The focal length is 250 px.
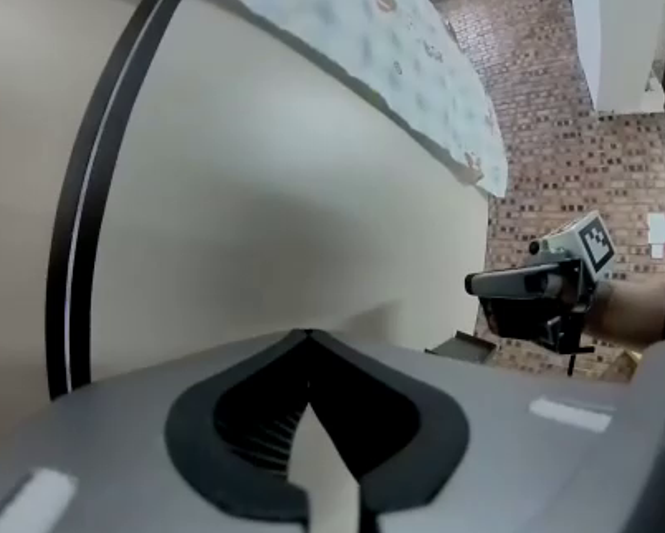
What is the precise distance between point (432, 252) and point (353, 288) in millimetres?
201

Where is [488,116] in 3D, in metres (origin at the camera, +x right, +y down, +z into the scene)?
(0.461, -0.400, 0.569)

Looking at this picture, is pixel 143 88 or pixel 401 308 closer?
pixel 143 88

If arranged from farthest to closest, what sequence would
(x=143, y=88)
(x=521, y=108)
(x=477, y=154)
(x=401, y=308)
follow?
(x=521, y=108), (x=477, y=154), (x=401, y=308), (x=143, y=88)

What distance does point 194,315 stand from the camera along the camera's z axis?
17.5 cm

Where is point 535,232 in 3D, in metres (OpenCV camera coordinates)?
(1.615, -0.188, 1.711)

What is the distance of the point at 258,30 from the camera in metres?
0.151

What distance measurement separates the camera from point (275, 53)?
0.551 feet

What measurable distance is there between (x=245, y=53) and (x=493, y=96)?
2669 millimetres

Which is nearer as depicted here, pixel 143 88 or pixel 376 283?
pixel 143 88

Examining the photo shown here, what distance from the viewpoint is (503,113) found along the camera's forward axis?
175.6 cm

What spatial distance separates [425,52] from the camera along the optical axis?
32.0cm

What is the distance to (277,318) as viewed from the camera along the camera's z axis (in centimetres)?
22.6

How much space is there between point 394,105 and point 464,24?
3.215 metres

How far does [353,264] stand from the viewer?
28.1 centimetres

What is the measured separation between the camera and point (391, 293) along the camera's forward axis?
1.135ft

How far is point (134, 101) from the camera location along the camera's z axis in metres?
0.110

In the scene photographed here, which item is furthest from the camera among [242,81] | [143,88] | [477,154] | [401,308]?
[477,154]

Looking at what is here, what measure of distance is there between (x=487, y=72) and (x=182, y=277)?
2966mm

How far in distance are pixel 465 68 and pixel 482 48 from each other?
2492mm

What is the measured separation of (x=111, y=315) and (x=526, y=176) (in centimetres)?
247.5

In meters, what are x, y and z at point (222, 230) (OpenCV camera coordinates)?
(-0.083, -0.025, 0.176)
